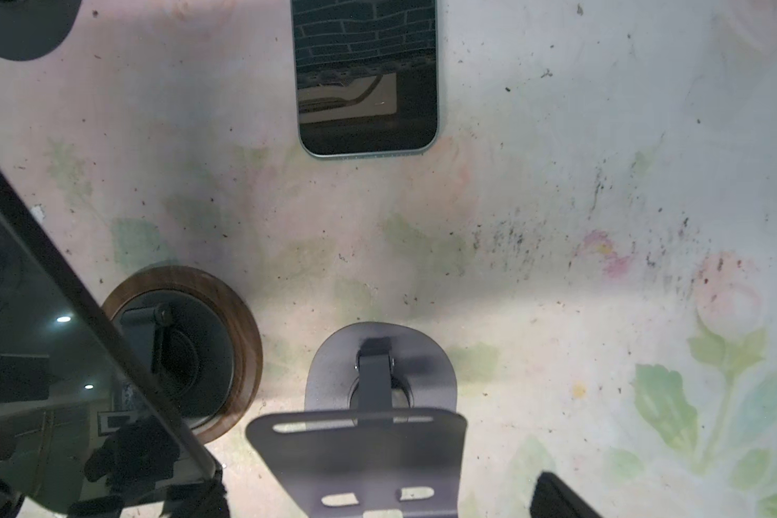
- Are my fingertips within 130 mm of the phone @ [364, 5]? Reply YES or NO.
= NO
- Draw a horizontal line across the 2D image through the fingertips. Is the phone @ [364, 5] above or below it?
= above
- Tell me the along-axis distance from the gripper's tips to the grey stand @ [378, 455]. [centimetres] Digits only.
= 0.6
